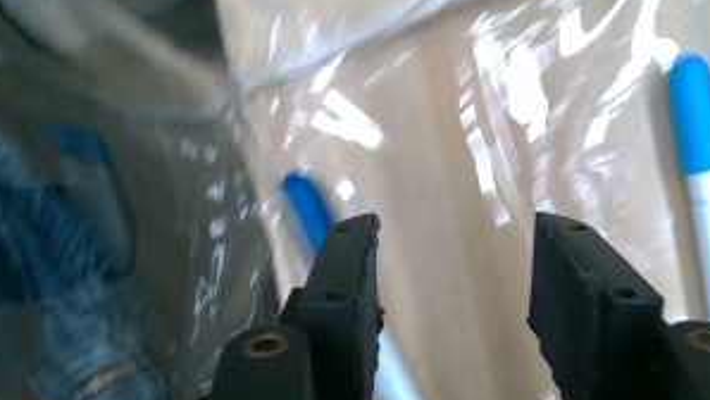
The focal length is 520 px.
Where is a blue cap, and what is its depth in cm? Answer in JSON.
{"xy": [692, 82], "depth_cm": 20.7}
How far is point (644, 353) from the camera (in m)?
0.073
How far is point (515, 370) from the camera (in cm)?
21.9
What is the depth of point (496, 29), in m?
0.221
